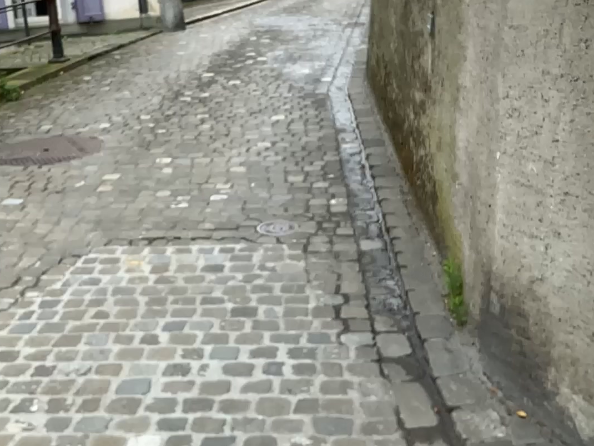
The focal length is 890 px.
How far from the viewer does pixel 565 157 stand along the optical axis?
2.24 metres

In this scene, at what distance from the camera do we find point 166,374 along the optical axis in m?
2.84

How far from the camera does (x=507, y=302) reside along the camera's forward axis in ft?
8.40

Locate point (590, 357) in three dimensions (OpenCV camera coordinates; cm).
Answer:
(70, 32, 221)

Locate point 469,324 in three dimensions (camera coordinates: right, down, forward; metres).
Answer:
(0.54, 0.32, 2.89)

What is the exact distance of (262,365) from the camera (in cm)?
288

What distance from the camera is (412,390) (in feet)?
8.86

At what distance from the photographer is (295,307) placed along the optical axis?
3.29 meters

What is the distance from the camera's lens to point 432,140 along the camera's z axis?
361 centimetres

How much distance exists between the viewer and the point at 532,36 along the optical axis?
233 cm

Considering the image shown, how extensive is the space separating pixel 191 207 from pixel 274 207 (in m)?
0.42

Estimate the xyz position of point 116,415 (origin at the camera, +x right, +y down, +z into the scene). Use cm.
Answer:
(-53, 56, 261)

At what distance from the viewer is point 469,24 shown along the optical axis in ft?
8.90
